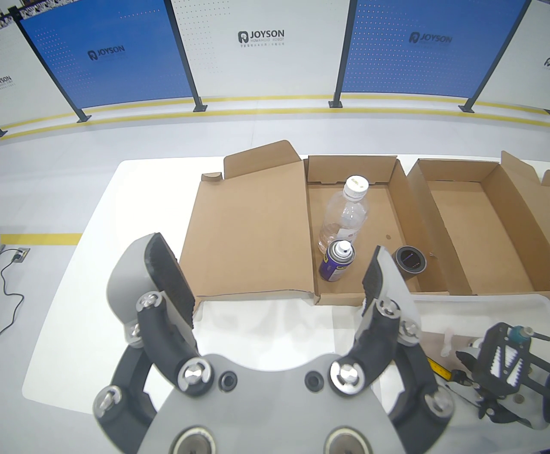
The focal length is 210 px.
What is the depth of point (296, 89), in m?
2.125
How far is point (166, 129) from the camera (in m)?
2.075
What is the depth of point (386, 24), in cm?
157.9
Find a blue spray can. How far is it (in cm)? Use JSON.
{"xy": [337, 259], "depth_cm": 31.6}
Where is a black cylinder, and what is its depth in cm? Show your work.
Pixel: (410, 262)
Edges: (403, 246), (417, 274)
Span in pixels = sqrt((417 - 403)^2 + (274 - 246)^2) = 31 px
True span: about 5.0 cm
Distance = focal length * true span / span in pixels = 210 * 5.0 / 31 = 33.9 cm
